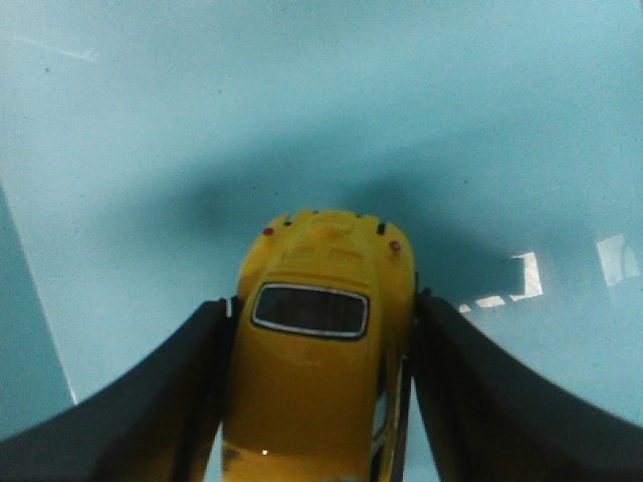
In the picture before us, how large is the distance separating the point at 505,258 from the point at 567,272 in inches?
0.76

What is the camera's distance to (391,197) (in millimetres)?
164

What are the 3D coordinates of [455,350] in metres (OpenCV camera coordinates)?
(0.025, 0.025, 0.092)

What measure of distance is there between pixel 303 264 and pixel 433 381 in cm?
3.7

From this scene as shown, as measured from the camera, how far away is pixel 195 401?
0.305ft

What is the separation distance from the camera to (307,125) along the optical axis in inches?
6.52

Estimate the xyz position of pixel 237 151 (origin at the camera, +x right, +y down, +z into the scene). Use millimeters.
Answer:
(-29, -23, 170)

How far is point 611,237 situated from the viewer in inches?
6.15

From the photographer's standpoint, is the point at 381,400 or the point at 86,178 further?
the point at 86,178

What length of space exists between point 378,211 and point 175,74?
0.084m

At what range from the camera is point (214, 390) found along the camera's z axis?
10.3 centimetres

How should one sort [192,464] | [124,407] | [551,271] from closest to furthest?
1. [124,407]
2. [192,464]
3. [551,271]

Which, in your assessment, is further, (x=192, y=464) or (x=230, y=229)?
(x=230, y=229)

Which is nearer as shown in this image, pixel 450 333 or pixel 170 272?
pixel 450 333

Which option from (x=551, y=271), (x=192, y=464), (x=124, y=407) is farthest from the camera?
(x=551, y=271)

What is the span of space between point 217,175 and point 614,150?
128 mm

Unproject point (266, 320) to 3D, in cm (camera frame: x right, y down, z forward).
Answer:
(-1.2, 2.1, 10.4)

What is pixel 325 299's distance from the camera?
10.4 centimetres

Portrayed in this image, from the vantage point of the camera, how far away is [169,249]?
177 millimetres

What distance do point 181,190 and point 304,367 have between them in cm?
9.7

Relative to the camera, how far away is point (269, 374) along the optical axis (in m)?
0.100

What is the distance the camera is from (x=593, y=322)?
0.523 ft

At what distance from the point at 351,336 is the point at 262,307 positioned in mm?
20
